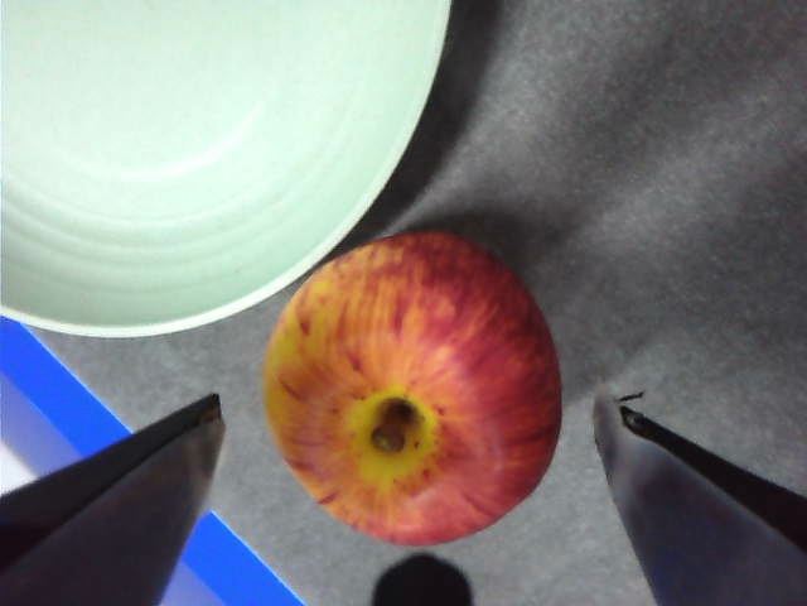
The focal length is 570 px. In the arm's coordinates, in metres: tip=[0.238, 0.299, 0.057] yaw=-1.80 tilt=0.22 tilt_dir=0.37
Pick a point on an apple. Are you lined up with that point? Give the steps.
Apple: pixel (412, 384)
Going straight down, the gripper lands at: (413, 411)
Error right in the image ≈ 0.002 m
Error up in the image ≈ 0.013 m
Image right, in the arm's axes = (cos(yaw), sin(yaw)) = (cos(-1.80), sin(-1.80)) = (-0.227, -0.974)
Image up, in the arm's axes = (-sin(yaw), cos(yaw)) = (0.974, -0.227)
Move = error right · image right + error up · image up = 0.002 · (-0.227, -0.974) + 0.013 · (0.974, -0.227) = (0.012, -0.005) m
Goal = tip + move = (0.238, 0.299) + (0.012, -0.005) = (0.250, 0.294) m
Length of the move = √(0.012² + (-0.005)²) = 0.013 m
Lined up (within 0.02 m)? 0.013 < 0.02, so yes
